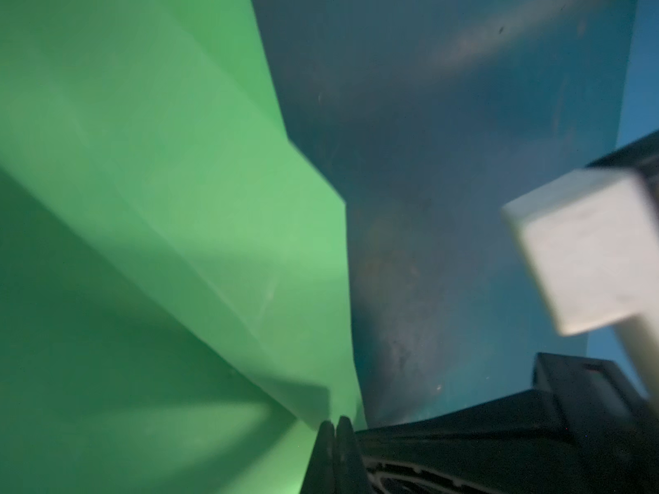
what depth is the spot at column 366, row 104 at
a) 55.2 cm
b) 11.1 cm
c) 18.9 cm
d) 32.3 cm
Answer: b
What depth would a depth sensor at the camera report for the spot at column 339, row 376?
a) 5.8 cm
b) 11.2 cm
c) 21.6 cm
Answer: b
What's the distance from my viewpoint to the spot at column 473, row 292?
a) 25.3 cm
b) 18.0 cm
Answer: b
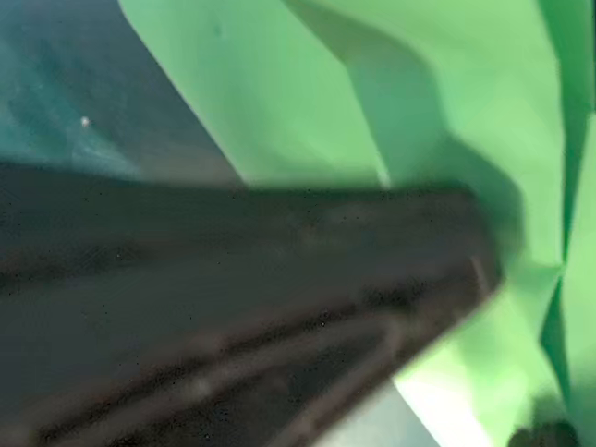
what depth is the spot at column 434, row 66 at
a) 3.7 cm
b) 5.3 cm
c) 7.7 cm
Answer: c
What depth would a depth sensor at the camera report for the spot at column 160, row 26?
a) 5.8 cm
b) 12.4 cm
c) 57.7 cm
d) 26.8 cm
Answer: b
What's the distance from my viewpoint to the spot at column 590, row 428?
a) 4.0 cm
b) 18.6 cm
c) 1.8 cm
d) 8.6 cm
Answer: d
